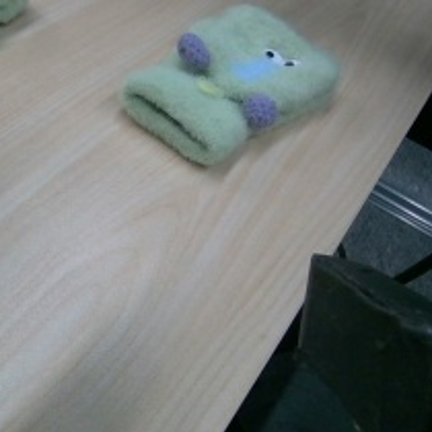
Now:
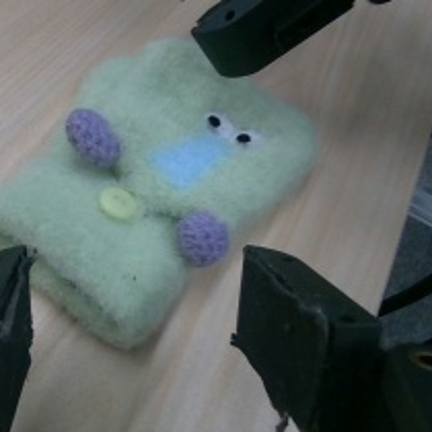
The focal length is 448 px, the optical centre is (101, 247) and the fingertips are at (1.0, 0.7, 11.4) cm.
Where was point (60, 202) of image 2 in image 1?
[174, 80]
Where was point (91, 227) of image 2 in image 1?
[193, 93]
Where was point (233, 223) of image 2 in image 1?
[279, 103]
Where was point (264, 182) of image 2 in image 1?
[301, 85]
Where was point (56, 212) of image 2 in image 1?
[172, 83]
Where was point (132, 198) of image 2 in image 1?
[216, 87]
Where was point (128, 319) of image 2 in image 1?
[214, 141]
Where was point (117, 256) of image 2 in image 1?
[207, 109]
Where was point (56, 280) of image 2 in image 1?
[169, 123]
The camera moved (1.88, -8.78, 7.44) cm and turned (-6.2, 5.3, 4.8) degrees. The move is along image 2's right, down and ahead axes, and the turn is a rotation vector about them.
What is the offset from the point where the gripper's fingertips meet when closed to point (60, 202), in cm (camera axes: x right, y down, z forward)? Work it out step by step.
Same point in image 1: (174, 80)
Lens distortion: small
Without the rotation = (174, 80) rotated by (6.2, -5.3, -4.8) degrees = (118, 20)
Disparity in y = 20 - 202 = -182 px
Pixels from centre = 20 - 247 = -227 px
Depth = (focal length * move down - pixels from centre * move ahead) / disparity = (448 * (-8.78) - (-227) * 7.44) / (-182) = (-3933.44 - (-1688.88)) / (-182) = -2244.56 / (-182) = 12.3 cm
Right of the camera = (x - centre x) * depth / focal length = (60 - 101) * 12.3 / 448 = -1.1 cm
Down from the camera = (y - centre y) * depth / focal length = (202 - 247) * 12.3 / 448 = -1.2 cm
Offset = (right, down, depth) - fingertips = (-1.1, -1.2, 12.3) - (1.0, 0.7, 11.4) = (-2.1, -1.9, 0.9) cm
Between the fingers? maybe
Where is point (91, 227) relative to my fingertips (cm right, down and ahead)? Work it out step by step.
Same point in image 1: (193, 93)
Lens distortion: small
Without the rotation = (193, 93) rotated by (6.2, -5.3, -4.8) degrees = (138, 33)
Disparity in y = 33 - 227 = -194 px
Pixels from centre = 33 - 247 = -214 px
Depth = (focal length * move down - pixels from centre * move ahead) / disparity = (448 * (-8.78) - (-214) * 7.44) / (-194) = (-3933.44 - (-1592.16)) / (-194) = -2341.28 / (-194) = 12.1 cm
Right of the camera = (x - centre x) * depth / focal length = (91 - 101) * 12.1 / 448 = -0.3 cm
Down from the camera = (y - centre y) * depth / focal length = (227 - 247) * 12.1 / 448 = -0.5 cm
Offset = (right, down, depth) - fingertips = (-0.3, -0.5, 12.1) - (1.0, 0.7, 11.4) = (-1.3, -1.2, 0.7) cm
Between the fingers? maybe
